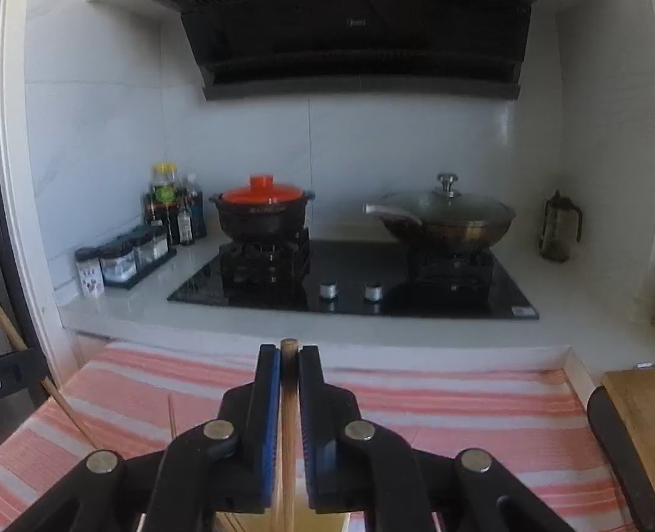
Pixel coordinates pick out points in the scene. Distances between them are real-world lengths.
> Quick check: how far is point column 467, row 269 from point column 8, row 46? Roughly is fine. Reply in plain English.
In the real scene, point column 467, row 269 and point column 8, row 46 are separated by 106 centimetres, point to point.
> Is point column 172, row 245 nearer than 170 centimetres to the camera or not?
yes
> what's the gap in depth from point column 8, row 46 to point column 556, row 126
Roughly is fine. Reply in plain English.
Behind point column 8, row 46, at a greater camera distance, sits point column 556, row 126, by 51 centimetres.
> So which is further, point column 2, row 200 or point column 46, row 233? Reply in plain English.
Of point column 2, row 200 and point column 46, row 233, the camera is farther from point column 46, row 233.
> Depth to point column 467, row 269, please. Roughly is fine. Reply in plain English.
The depth at point column 467, row 269 is 78 centimetres.
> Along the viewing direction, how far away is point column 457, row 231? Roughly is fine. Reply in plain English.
The z-distance from the camera to point column 457, row 231 is 70 centimetres.
